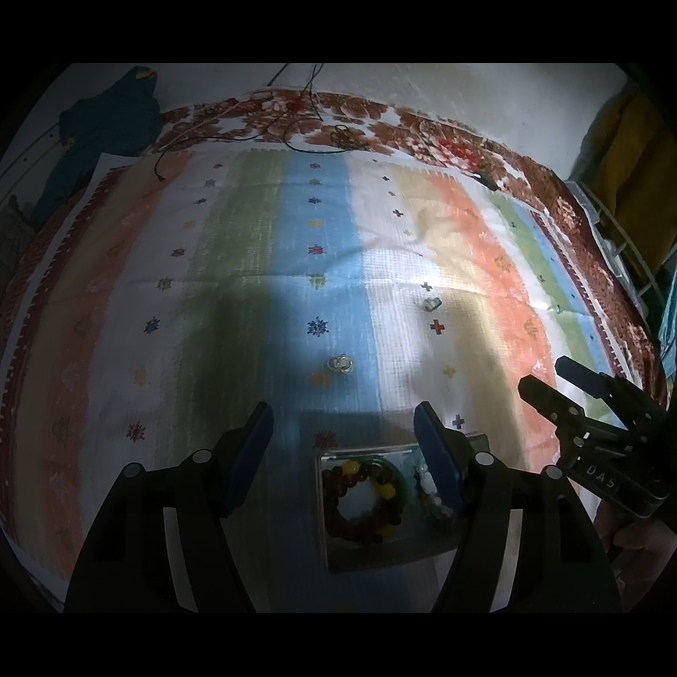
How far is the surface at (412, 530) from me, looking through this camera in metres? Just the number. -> 0.188
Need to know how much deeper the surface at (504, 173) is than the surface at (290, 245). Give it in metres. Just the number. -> 0.289
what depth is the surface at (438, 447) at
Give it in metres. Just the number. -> 0.088
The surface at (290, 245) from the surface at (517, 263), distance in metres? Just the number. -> 0.424
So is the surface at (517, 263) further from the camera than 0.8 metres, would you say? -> No.
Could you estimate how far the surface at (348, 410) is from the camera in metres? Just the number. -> 0.239
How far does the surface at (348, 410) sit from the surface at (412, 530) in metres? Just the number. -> 0.134
